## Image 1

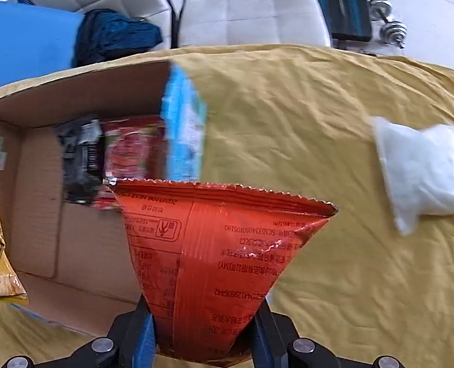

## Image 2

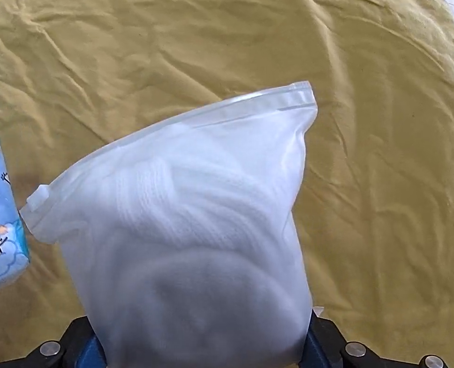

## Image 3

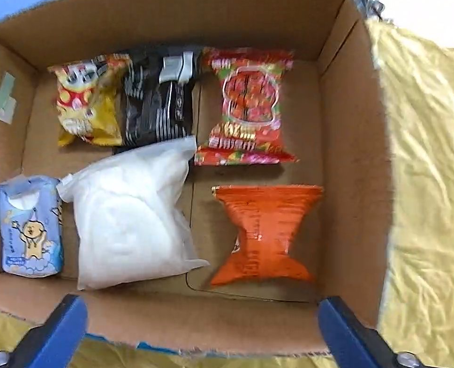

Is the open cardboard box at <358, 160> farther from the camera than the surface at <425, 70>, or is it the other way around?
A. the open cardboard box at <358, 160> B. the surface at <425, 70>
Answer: B.
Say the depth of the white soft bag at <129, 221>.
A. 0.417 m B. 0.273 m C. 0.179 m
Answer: C.
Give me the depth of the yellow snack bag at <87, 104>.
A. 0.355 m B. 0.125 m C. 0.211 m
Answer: C.
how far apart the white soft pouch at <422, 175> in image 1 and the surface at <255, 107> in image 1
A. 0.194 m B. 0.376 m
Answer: A.
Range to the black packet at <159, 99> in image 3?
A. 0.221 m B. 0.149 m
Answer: A.
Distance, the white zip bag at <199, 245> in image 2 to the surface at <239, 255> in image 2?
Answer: 0.014 m.
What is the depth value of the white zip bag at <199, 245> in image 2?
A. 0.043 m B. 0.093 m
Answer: B.
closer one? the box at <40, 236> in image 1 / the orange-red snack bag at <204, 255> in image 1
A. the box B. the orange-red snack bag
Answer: B.
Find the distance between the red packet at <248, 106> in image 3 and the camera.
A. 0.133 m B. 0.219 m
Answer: B.
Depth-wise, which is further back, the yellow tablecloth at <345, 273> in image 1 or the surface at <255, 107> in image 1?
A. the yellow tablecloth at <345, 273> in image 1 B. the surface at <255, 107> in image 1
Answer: B.
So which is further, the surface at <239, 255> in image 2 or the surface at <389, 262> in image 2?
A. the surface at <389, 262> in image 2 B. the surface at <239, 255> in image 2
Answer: A.
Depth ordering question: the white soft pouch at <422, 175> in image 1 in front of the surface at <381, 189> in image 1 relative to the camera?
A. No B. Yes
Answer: B.
